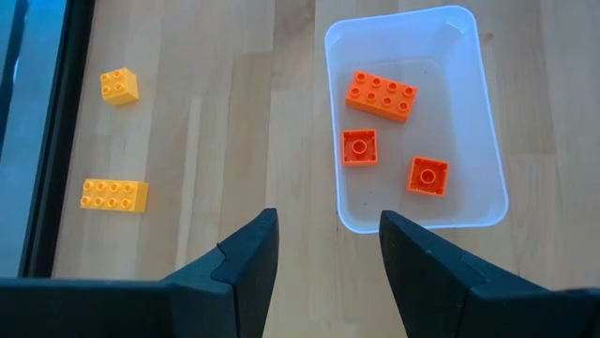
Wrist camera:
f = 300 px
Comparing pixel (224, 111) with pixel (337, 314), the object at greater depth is pixel (224, 111).
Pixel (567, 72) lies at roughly 30cm from the camera.
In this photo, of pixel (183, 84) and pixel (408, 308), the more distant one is pixel (183, 84).
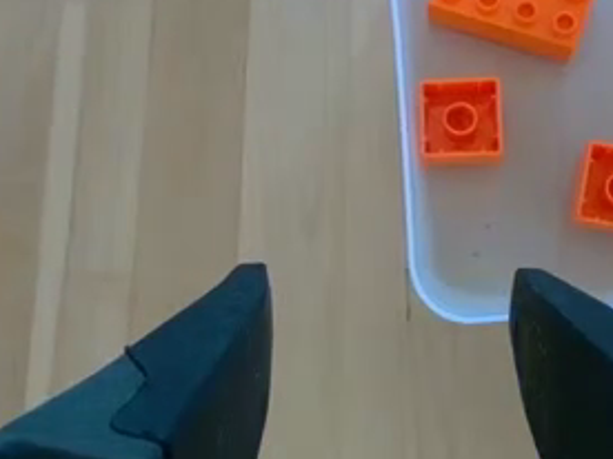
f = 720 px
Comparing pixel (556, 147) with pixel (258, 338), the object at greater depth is pixel (556, 147).
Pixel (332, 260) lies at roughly 31cm from the camera.
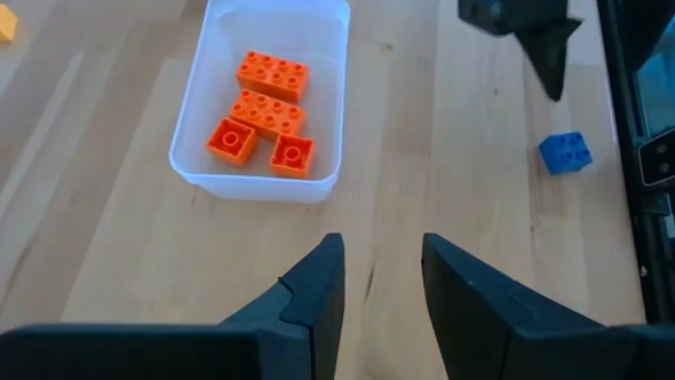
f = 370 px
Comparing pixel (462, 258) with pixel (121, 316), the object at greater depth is pixel (121, 316).
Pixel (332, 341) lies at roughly 9cm from the camera.
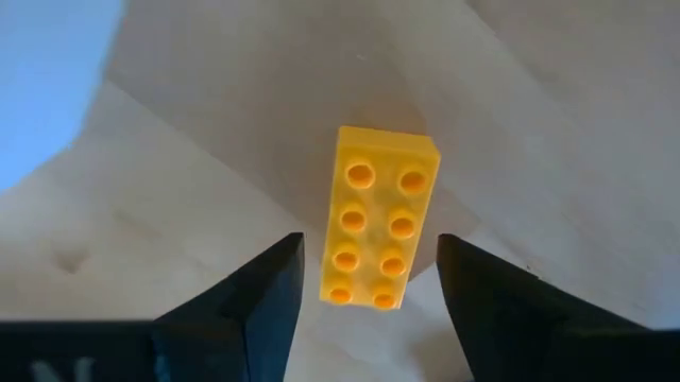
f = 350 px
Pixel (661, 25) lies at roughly 11cm from the camera.
